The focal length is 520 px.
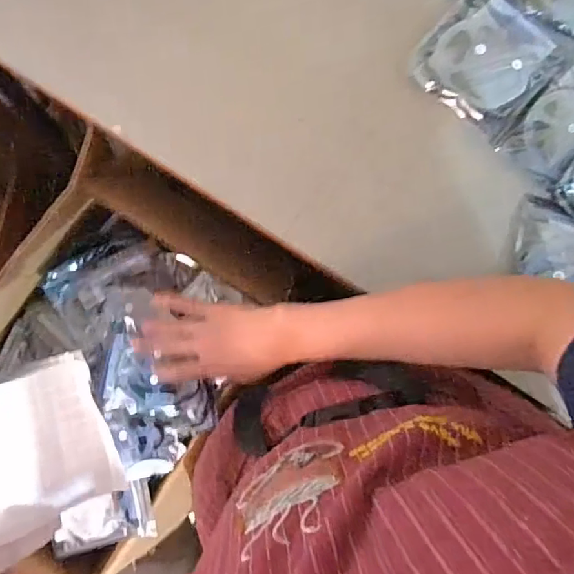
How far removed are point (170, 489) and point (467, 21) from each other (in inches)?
26.42

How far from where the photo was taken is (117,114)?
677 mm

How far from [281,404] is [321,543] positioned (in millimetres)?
253

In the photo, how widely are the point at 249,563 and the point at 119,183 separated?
433 millimetres

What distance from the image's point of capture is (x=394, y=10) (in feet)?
1.91

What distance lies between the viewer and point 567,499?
22.9 cm

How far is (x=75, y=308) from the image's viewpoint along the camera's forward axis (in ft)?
2.21

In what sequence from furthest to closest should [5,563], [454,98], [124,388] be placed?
[124,388]
[454,98]
[5,563]

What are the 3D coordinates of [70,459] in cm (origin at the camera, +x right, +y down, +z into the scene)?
(-18.1, 14.2, 41.1)

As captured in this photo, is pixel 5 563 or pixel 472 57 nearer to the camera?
pixel 5 563

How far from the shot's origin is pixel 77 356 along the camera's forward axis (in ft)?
2.14

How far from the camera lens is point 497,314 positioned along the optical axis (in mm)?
444

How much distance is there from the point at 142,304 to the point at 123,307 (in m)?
0.03

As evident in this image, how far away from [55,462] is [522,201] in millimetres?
514

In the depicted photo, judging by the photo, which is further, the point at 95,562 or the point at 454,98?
the point at 95,562

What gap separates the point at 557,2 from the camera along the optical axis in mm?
585

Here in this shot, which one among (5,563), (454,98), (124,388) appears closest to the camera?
(5,563)

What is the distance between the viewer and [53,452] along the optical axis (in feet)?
1.31

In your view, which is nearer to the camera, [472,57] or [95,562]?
[472,57]

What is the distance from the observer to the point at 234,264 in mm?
604

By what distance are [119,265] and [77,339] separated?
116 mm

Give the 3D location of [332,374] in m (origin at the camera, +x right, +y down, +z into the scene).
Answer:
(0.043, 0.093, 0.582)

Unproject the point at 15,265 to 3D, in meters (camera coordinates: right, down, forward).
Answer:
(-0.313, -0.024, 0.548)
